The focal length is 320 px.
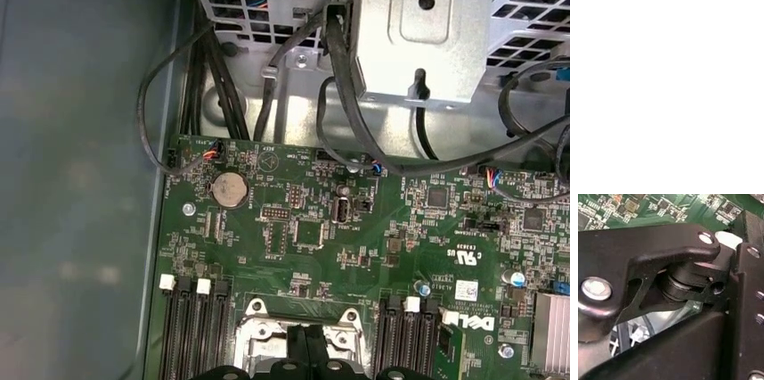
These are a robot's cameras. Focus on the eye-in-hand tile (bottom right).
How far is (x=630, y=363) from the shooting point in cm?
6.5

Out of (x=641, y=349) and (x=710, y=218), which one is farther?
(x=710, y=218)

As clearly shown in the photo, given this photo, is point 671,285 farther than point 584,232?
Yes

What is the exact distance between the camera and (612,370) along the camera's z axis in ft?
0.206

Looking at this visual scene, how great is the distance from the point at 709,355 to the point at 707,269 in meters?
0.042

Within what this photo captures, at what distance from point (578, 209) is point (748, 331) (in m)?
0.169

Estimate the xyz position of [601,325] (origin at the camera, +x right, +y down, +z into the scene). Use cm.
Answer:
(-1.4, 0.8, 7.2)

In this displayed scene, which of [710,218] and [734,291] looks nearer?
[734,291]

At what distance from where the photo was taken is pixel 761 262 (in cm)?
11.4

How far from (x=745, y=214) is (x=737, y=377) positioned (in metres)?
0.107

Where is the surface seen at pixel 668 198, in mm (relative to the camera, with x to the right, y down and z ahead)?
(-2, -55, 199)

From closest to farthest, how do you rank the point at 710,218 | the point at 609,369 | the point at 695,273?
the point at 609,369 < the point at 695,273 < the point at 710,218

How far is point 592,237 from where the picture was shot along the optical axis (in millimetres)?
88

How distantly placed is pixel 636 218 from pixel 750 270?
12.4 cm

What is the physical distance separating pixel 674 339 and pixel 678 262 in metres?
0.039

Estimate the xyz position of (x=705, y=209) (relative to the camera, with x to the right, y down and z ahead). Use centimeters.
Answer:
(2.1, -4.9, 20.0)

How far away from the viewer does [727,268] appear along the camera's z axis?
11.5 cm

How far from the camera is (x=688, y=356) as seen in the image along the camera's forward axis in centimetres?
7.2

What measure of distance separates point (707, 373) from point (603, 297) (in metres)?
0.027

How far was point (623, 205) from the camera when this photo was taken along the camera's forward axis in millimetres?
206

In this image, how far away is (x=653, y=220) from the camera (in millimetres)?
210

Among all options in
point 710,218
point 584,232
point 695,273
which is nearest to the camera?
point 584,232

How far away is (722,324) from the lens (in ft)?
0.281
